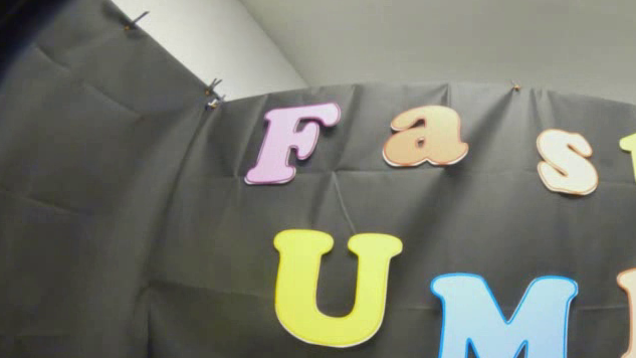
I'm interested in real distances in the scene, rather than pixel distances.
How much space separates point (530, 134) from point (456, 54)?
166.5 cm

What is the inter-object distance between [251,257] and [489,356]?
72.8 centimetres

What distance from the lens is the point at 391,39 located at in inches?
87.60

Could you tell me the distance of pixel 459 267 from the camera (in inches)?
26.87

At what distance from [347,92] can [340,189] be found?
47.6cm

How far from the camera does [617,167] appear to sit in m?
0.62

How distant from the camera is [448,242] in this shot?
2.402 feet

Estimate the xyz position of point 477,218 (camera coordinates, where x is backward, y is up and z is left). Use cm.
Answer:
(-73.0, -10.5, -40.0)

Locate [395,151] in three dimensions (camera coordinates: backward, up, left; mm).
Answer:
(-955, 98, -228)

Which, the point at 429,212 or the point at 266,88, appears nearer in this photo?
the point at 429,212

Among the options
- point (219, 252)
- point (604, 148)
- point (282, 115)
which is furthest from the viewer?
point (282, 115)

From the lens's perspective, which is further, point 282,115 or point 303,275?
point 282,115

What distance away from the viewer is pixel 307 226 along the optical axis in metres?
0.93

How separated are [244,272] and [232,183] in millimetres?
368

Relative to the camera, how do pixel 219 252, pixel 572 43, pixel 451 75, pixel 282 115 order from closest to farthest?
pixel 219 252
pixel 282 115
pixel 572 43
pixel 451 75

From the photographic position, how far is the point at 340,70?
8.913 ft

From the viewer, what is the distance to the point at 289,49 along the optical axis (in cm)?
261.0

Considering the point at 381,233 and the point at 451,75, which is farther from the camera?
the point at 451,75

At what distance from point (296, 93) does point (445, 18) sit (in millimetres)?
1382

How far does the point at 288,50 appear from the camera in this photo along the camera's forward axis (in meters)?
2.62

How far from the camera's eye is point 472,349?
1.839ft

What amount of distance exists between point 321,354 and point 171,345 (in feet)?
1.82

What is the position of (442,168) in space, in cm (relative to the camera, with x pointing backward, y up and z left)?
(-85.8, 4.1, -34.5)
